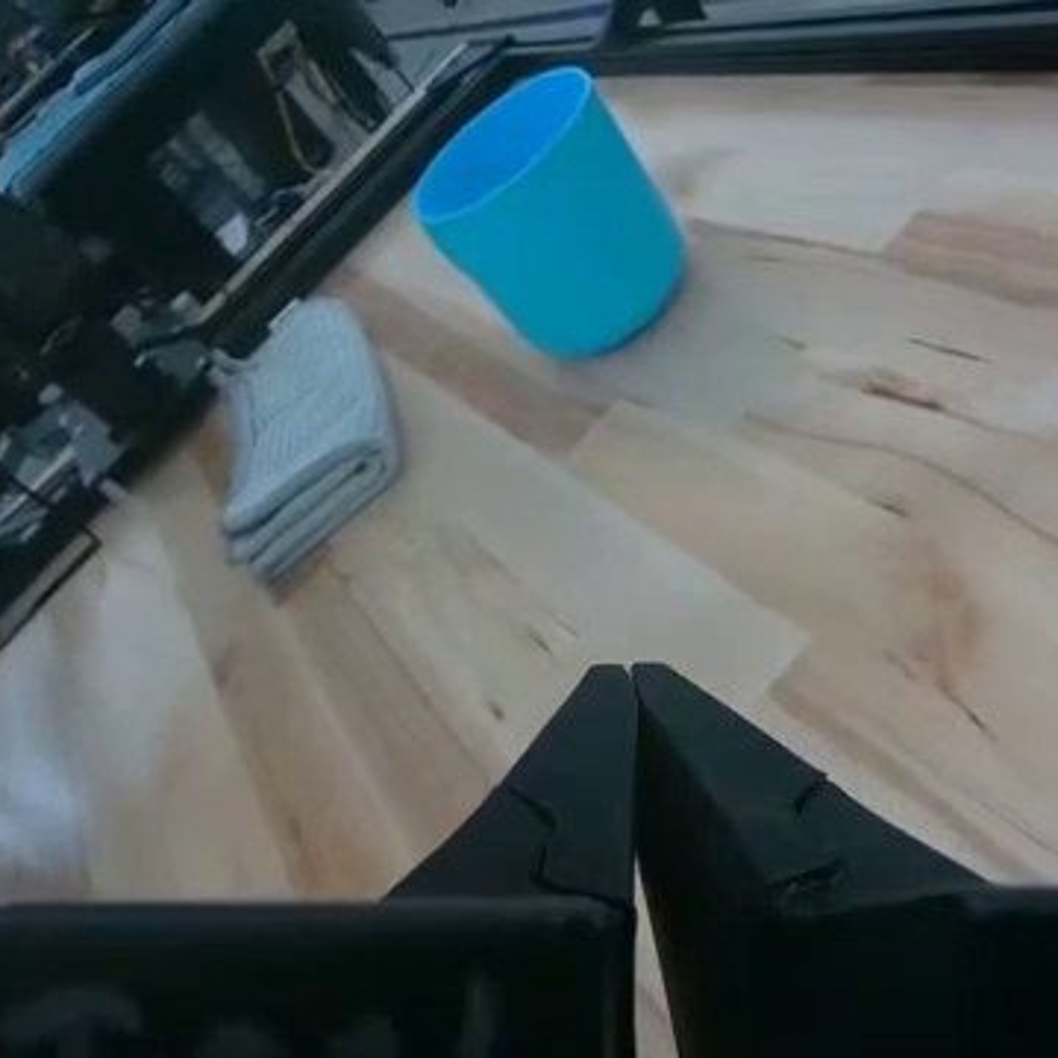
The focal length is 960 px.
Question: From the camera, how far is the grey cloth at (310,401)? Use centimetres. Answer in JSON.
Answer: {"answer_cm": 53.0}

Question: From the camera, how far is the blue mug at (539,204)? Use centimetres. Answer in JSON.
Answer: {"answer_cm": 35.3}

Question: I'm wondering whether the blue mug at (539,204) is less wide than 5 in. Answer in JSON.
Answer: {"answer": true}

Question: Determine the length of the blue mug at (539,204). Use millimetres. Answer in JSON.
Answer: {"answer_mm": 118}

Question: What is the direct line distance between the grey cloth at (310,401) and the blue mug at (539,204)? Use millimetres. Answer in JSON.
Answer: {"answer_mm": 222}

